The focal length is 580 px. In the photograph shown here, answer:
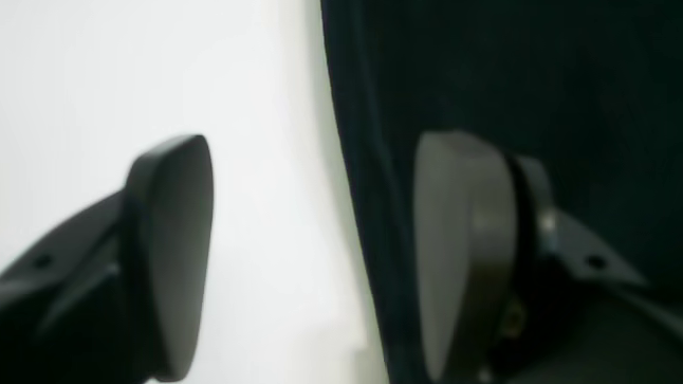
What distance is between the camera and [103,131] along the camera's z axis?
260 millimetres

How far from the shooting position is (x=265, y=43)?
0.821ft

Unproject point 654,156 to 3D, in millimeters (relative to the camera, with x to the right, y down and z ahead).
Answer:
(104, -12, 194)

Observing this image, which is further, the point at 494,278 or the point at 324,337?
the point at 324,337

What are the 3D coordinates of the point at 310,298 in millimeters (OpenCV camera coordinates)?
(-12, 40, 216)

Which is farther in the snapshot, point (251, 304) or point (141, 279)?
point (251, 304)

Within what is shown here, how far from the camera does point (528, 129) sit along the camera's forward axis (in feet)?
0.678

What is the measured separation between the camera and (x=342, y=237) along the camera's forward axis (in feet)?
0.717

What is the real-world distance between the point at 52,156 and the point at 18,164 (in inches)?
0.75

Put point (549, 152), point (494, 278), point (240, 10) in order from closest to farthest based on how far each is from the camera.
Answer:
point (494, 278)
point (549, 152)
point (240, 10)

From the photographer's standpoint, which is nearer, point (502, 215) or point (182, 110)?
point (502, 215)

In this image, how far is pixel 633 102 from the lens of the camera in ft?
0.656

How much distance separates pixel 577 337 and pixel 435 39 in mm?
164

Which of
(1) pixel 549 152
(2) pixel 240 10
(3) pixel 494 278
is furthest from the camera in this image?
(2) pixel 240 10

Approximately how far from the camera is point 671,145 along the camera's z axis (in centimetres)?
19.3

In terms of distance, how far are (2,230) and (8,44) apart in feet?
0.317

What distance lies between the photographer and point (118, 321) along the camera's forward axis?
8.4 cm

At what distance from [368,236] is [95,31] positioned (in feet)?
0.561

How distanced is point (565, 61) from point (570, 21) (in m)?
0.016

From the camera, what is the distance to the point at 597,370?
0.076 metres

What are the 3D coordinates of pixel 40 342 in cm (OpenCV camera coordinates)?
(-3.7, 1.8, 6.9)

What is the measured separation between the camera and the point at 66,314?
0.073 meters

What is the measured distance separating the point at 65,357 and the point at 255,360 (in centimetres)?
14.9
